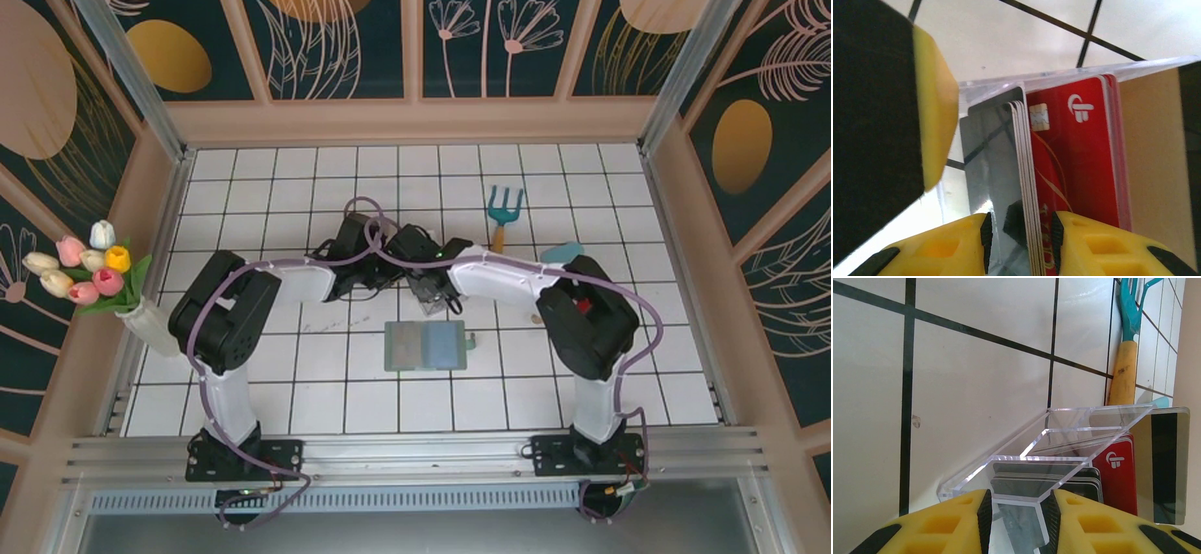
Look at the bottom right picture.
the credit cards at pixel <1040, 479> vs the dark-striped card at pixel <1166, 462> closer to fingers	the credit cards
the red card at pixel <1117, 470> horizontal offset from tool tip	5.2 cm right
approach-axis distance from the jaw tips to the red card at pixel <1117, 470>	2.5 cm
